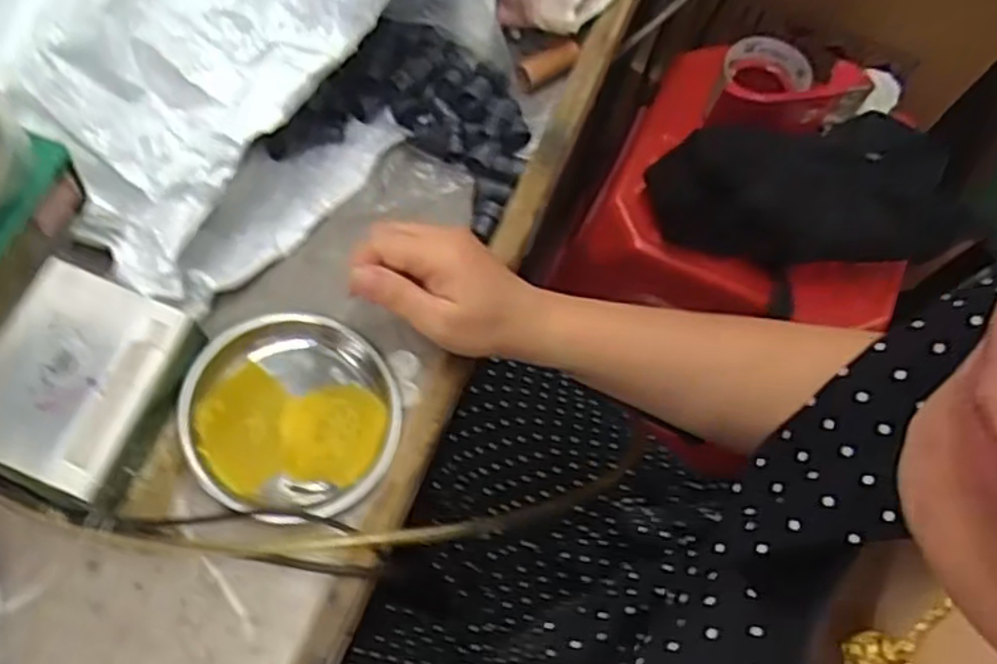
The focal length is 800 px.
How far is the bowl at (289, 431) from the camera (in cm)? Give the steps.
Opposite edges: (177, 418), (402, 418)
True size ≈ 13.9 cm
Size in the image = 402 - 177 = 225 px
Distance = focal length * true size / size in the image = 800 * 13.9 / 225 = 49.4 cm
